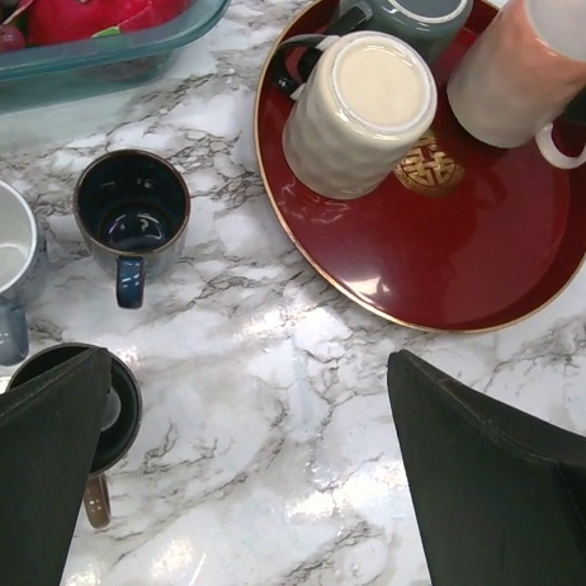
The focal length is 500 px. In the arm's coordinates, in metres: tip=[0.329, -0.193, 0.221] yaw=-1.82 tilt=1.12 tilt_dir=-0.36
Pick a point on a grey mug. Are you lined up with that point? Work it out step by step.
Grey mug: at (405, 9)
Spot straight below the gripper: (193, 393)
Error right in the image ≈ 0.123 m
Error up in the image ≈ 0.247 m
Image right, in the arm's axes = (cos(yaw), sin(yaw)) = (cos(-1.82), sin(-1.82)) = (-0.247, -0.969)
Image up, in the arm's axes = (-sin(yaw), cos(yaw)) = (0.969, -0.247)
Move = error right × image right + error up × image up = 0.123 × (-0.247, -0.969) + 0.247 × (0.969, -0.247) = (0.209, -0.180) m
New position = tip + move = (0.329, -0.193) + (0.209, -0.180) = (0.538, -0.373) m
Length of the move = √(0.209² + (-0.180)²) = 0.276 m
Lined up (within 0.02 m)? 0.276 ≥ 0.02, so no
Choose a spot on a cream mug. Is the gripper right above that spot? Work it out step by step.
Cream mug: at (360, 110)
Spot straight below the gripper: (193, 393)
Error right in the image ≈ 0.090 m
Error up in the image ≈ 0.168 m
Image right, in the arm's axes = (cos(yaw), sin(yaw)) = (cos(-1.82), sin(-1.82)) = (-0.247, -0.969)
Image up, in the arm's axes = (-sin(yaw), cos(yaw)) = (0.969, -0.247)
Move = error right × image right + error up × image up = 0.090 × (-0.247, -0.969) + 0.168 × (0.969, -0.247) = (0.141, -0.129) m
New position = tip + move = (0.329, -0.193) + (0.141, -0.129) = (0.470, -0.322) m
Length of the move = √(0.141² + (-0.129)²) = 0.191 m
Lined up (within 0.02 m)? 0.191 ≥ 0.02, so no
